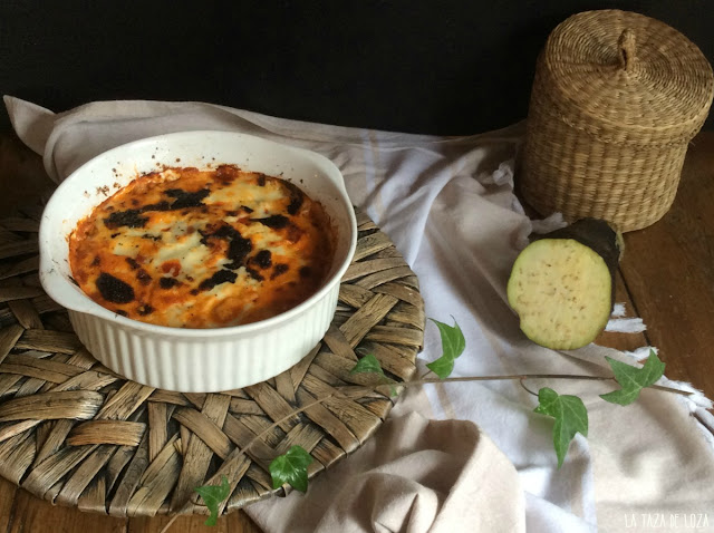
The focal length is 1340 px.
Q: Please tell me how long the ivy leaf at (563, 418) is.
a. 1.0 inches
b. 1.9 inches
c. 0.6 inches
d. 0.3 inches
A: b
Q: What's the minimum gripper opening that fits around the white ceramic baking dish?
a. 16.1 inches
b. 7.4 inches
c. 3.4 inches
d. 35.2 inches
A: b
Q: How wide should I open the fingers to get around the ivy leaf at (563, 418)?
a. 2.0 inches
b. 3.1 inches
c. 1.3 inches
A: c
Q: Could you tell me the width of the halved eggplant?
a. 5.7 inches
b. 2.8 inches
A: b
